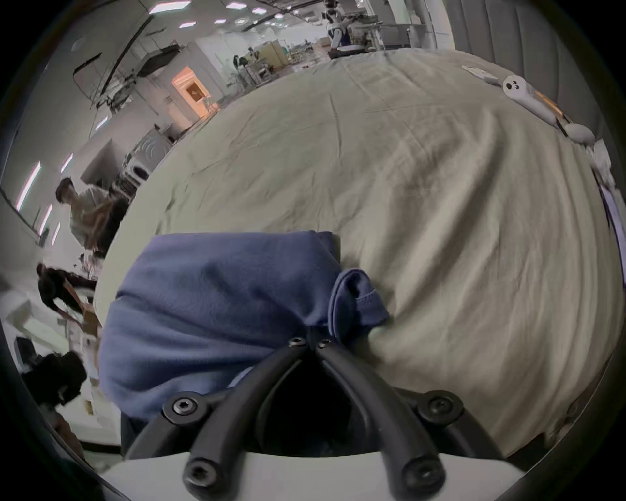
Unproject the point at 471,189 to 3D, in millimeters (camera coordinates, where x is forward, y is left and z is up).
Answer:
(100, -119, 46)

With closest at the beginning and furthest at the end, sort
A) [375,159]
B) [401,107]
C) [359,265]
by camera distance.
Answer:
[359,265]
[375,159]
[401,107]

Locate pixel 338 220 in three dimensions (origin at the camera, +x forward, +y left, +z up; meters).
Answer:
(0.132, -0.019, 0.022)

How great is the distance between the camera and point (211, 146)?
12.68 inches

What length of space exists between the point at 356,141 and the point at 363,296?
151mm

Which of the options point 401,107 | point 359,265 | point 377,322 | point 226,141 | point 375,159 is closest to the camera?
point 377,322

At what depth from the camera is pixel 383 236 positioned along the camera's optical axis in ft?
0.372

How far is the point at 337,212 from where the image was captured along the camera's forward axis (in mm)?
134

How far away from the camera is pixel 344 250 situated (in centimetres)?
12.4

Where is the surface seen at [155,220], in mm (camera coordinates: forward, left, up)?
(277, 314, 61)

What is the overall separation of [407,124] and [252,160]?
0.189 metres

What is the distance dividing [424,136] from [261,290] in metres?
0.196

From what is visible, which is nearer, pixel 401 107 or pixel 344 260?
pixel 344 260

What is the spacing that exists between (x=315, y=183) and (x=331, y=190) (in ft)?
0.063

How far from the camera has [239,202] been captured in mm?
181

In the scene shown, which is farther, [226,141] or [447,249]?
[226,141]

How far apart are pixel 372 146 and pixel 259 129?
21.3 cm

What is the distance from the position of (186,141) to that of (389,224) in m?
0.796

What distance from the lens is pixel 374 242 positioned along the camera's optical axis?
115 millimetres

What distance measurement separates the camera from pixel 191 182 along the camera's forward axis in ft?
0.880

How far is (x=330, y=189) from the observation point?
145mm

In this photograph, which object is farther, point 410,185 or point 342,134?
point 342,134

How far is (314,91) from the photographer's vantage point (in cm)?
27.4
